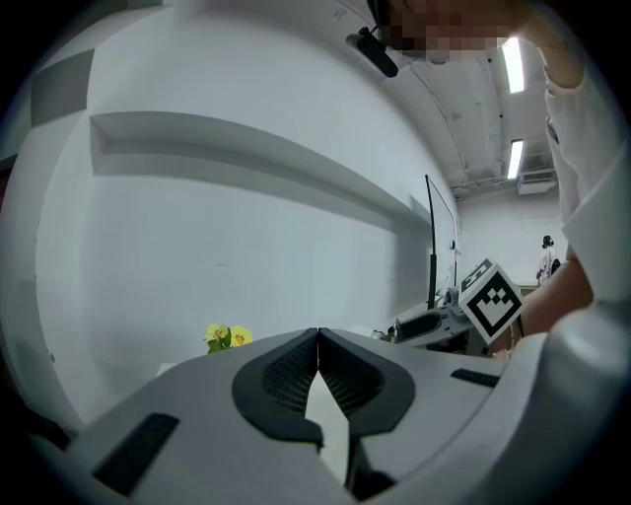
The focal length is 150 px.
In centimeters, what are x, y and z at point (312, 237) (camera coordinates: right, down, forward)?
(-1.9, -6.5, 66.4)

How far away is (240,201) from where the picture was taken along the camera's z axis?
1.631 ft

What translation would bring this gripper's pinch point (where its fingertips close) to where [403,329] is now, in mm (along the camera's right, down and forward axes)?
(143, 82, 108)

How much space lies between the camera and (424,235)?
151.2cm

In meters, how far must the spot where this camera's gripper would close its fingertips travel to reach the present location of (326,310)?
0.630

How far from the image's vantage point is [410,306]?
4.094 feet

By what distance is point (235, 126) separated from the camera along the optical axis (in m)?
0.354

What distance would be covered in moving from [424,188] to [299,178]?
1.371m

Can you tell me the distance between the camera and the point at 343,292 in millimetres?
758

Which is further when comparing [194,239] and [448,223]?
[448,223]

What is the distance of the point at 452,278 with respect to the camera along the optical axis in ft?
4.113

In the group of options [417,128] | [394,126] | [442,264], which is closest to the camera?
[442,264]

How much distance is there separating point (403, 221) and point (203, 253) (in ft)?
4.629

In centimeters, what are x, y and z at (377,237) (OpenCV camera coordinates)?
(40.3, -9.6, 94.2)

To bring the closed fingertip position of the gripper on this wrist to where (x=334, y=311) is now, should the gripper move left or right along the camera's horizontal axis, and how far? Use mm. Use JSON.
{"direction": "right", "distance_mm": 86}

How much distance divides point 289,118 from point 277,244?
1.603 ft

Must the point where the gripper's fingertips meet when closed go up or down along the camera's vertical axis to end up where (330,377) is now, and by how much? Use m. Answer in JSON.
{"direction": "down", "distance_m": 0.036}

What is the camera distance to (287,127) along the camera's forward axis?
43.6cm

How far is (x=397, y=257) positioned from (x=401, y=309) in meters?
0.458

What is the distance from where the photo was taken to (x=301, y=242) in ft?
2.078

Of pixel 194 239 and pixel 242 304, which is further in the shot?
pixel 242 304

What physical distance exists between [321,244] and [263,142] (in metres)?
0.482

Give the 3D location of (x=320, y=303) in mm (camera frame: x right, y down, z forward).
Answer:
(22, 243, 676)

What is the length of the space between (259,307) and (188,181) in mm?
523

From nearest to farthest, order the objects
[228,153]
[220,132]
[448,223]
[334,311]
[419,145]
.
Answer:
1. [220,132]
2. [228,153]
3. [334,311]
4. [448,223]
5. [419,145]

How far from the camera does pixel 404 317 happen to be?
1.178 metres

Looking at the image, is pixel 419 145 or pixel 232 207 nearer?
pixel 232 207
